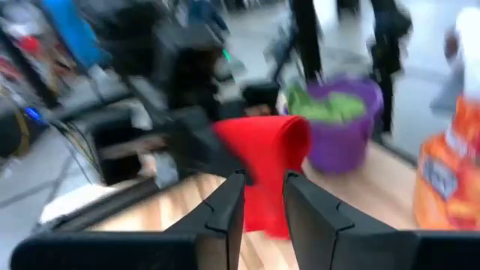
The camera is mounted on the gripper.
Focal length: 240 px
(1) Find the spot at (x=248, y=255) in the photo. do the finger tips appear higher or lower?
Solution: higher
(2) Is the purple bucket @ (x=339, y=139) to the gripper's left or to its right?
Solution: right
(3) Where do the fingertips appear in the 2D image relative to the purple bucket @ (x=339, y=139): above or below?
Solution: below
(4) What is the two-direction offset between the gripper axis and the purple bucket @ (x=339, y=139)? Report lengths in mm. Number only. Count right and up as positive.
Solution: 138, -76
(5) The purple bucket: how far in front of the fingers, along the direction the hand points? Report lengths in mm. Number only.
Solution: 253
